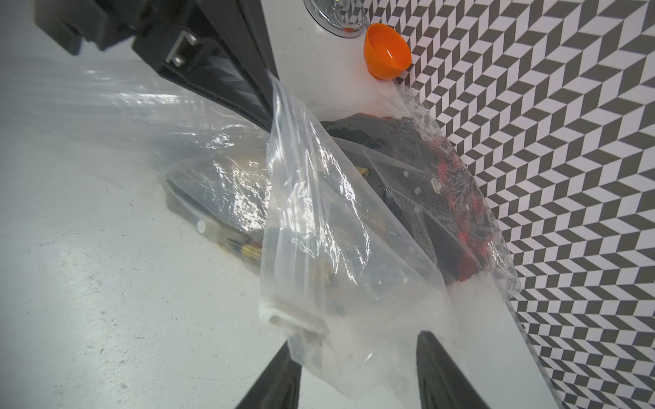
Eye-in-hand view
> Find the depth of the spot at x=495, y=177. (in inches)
Roughly 17.2 inches.
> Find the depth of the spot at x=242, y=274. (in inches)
Roughly 12.2 inches.
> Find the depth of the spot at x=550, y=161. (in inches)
Roughly 14.4 inches.
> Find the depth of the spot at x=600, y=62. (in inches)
Roughly 11.7 inches.
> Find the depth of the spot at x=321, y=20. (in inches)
Roughly 20.0 inches.
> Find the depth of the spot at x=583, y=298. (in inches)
Roughly 14.8 inches.
